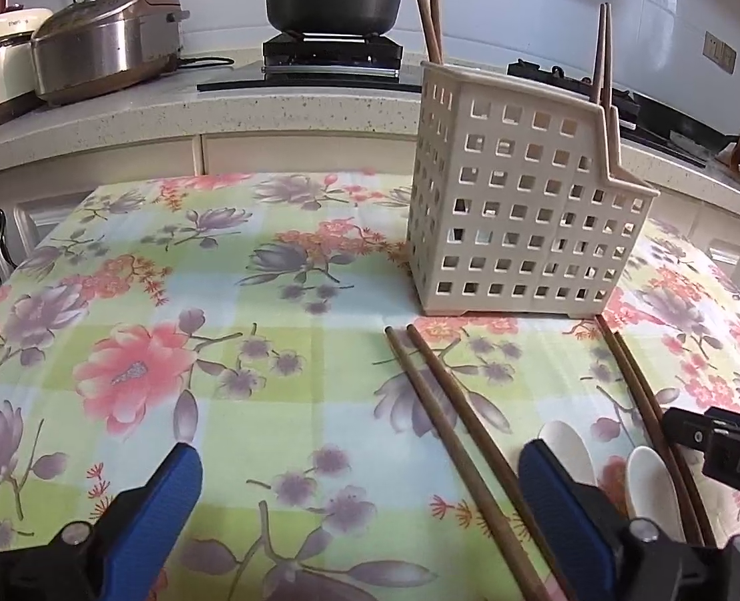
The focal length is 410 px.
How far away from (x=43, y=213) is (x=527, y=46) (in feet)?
3.552

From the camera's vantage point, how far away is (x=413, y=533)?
0.145 meters

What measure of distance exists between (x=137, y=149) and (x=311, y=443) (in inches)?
16.29

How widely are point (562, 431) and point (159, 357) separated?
21.2cm

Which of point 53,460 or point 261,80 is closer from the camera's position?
point 53,460

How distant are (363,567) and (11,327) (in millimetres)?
286

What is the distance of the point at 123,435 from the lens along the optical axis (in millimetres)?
166

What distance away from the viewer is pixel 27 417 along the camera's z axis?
0.531 ft

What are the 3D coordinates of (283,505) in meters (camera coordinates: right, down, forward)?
(-0.035, 0.083, 0.151)

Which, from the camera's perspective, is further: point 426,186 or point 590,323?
point 590,323

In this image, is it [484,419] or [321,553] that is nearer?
[321,553]

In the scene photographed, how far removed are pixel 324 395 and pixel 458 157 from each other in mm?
136

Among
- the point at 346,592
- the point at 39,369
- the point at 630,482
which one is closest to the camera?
the point at 346,592

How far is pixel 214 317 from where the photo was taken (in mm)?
242

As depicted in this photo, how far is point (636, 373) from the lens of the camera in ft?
0.749

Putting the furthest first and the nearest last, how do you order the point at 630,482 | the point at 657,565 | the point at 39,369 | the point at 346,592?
the point at 39,369, the point at 630,482, the point at 346,592, the point at 657,565

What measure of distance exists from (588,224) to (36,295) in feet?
1.304

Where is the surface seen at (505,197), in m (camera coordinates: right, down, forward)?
(0.072, -0.056, 0.209)

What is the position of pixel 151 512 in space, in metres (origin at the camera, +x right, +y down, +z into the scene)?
(-0.048, 0.046, 0.072)

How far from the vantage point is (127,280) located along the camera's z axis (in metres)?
0.269

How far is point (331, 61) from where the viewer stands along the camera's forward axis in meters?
0.559

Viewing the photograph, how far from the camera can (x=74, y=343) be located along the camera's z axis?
0.212 m

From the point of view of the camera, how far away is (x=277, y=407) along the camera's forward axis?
0.628ft
